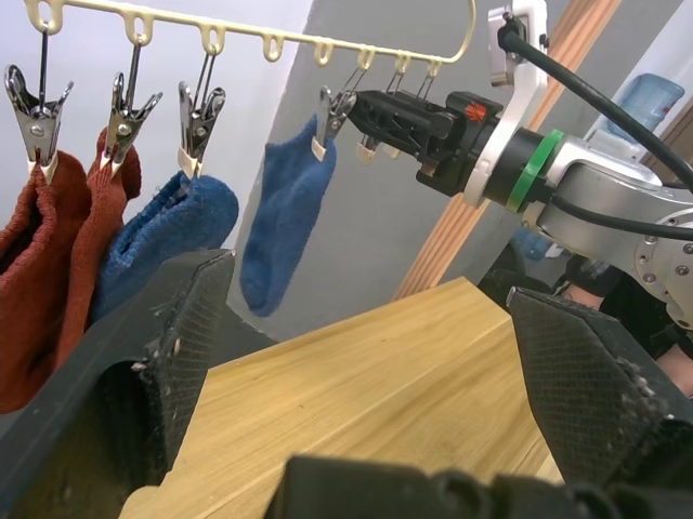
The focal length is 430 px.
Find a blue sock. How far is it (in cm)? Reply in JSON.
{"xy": [191, 215], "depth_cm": 23.1}
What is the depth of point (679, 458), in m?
0.062
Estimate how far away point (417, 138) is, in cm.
25.5
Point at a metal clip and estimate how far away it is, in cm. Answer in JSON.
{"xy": [198, 121], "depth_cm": 23.7}
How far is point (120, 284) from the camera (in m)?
0.225
